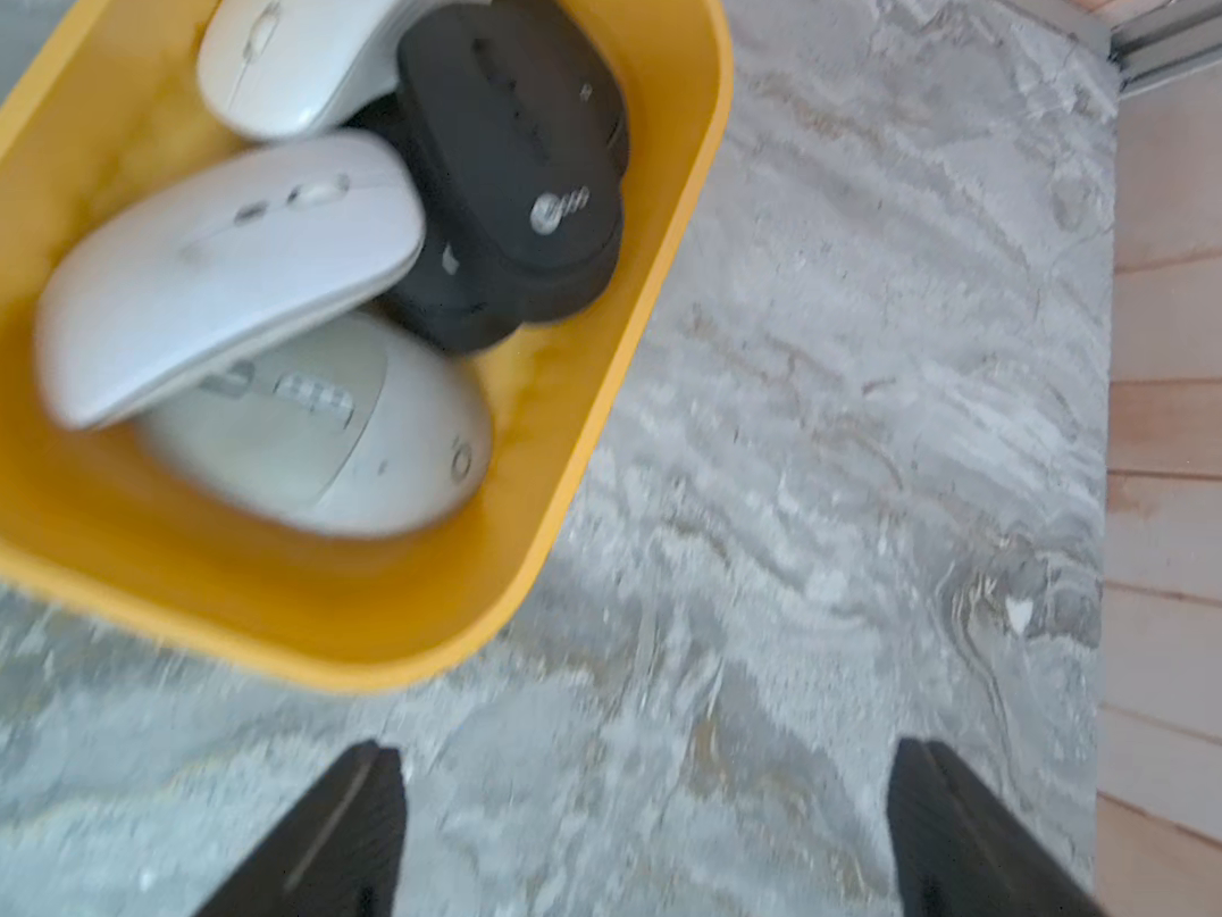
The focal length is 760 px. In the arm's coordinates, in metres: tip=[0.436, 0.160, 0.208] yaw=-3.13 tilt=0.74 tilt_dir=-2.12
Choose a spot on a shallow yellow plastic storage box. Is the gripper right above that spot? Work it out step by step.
Shallow yellow plastic storage box: pixel (50, 506)
Where the gripper would land: (440, 593)
Error right in the image ≈ -0.099 m
Error up in the image ≈ 0.025 m
Image right, in the arm's axes = (cos(yaw), sin(yaw)) = (cos(-3.13), sin(-3.13)) = (-1.000, -0.012)
Image up, in the arm's axes = (-sin(yaw), cos(yaw)) = (0.012, -1.000)
Move = error right × image right + error up × image up = -0.099 × (-1.000, -0.012) + 0.025 × (0.012, -1.000) = (0.099, -0.024) m
Goal = tip + move = (0.436, 0.160) + (0.099, -0.024) = (0.535, 0.136) m
Length of the move = √(0.099² + (-0.024)²) = 0.102 m
Lined up (within 0.02 m)? 0.102 ≥ 0.02, so no
